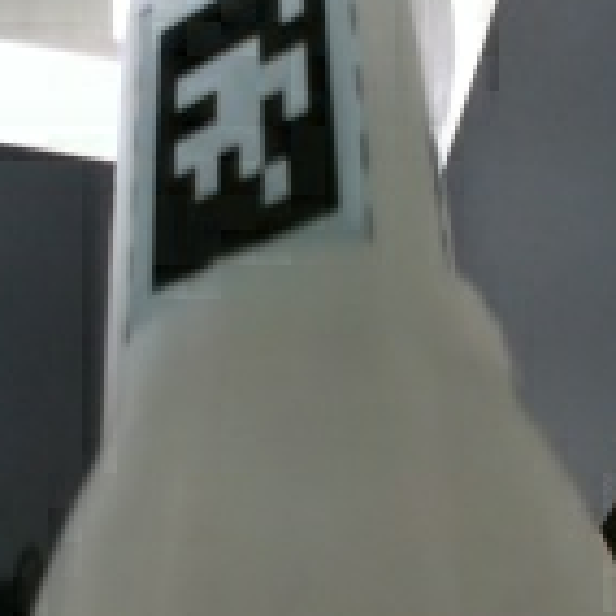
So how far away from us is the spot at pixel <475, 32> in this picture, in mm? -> Maybe 180 millimeters.
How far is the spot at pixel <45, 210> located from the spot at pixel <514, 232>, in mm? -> Around 174 millimeters.
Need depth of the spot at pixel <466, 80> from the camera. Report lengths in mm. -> 186 millimeters.
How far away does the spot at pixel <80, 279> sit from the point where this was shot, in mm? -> Roughly 255 millimeters.
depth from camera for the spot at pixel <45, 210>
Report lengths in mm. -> 237 millimeters from the camera.
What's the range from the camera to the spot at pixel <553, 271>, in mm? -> About 282 millimeters from the camera.
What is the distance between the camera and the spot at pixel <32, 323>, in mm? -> Its depth is about 263 millimeters.
